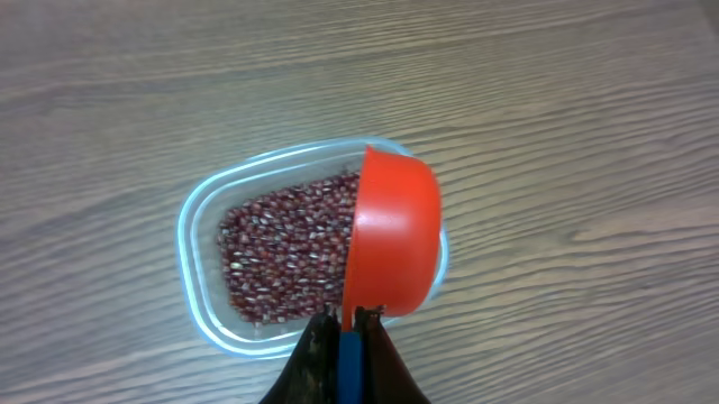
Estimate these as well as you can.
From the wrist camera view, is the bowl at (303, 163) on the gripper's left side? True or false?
true
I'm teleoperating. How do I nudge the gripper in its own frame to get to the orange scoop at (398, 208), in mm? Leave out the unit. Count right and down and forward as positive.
(13, -21, 31)
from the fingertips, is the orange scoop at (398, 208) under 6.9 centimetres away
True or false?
true
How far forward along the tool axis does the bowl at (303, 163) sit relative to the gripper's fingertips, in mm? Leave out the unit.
154
